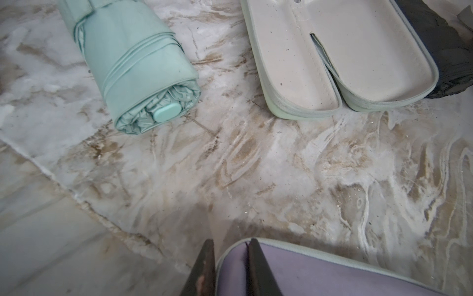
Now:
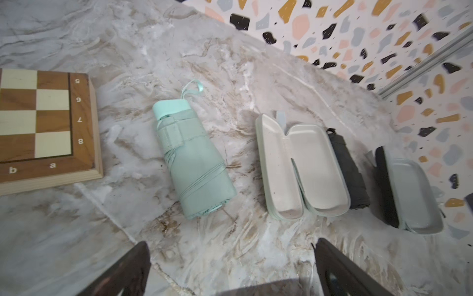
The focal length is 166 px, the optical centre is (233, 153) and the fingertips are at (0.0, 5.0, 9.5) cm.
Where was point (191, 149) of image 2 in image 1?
[109, 20]
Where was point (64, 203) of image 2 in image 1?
out of view
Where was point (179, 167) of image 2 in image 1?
[92, 50]
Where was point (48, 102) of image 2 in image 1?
out of view
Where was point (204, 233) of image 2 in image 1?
[163, 156]
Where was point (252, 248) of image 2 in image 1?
[249, 171]
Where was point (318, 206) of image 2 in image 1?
[369, 98]
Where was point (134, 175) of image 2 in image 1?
[48, 87]
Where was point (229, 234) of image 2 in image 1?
[208, 154]
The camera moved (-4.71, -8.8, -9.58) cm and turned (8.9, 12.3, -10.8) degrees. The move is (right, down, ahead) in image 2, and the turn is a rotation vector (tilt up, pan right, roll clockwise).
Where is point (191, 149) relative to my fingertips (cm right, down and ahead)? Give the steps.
In image 1: (109, 20)
Lens distortion: small
Without the rotation = (109, 20) rotated by (-8.9, -12.3, 10.8) degrees = (93, 15)
Parallax in y = 15 - 149 = -134 px
Pixels from centre = 15 - 153 = -138 px
Depth = (focal length · move down - pixels from centre · move ahead) / parallax = (166 · (-8.8) - (-138) · (-9.58)) / (-134) = (-1460.8 - 1322.04) / (-134) = -2782.84 / (-134) = 20.8 cm
Right of the camera = (x - centre x) · depth / focal length = (191 - 233) · 20.8 / 166 = -5.3 cm
Down from the camera = (y - centre y) · depth / focal length = (149 - 153) · 20.8 / 166 = -0.5 cm
Offset = (right, down, depth) - fingertips = (-5.3, -0.5, 20.8) - (0.0, 5.0, 9.5) = (-5.3, -5.5, 11.3) cm
Is that point where the fingertips would close? no
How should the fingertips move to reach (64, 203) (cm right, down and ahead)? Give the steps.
In image 1: out of view, so can't triangulate
Depth ≈ 17.2 cm
Right of the camera ≈ -17.6 cm
Down from the camera ≈ 4.8 cm
Offset = (right, down, depth) - fingertips = (-17.6, 4.8, 17.2) - (0.0, 5.0, 9.5) = (-17.6, -0.2, 7.7) cm
Is that point where the fingertips would close? no
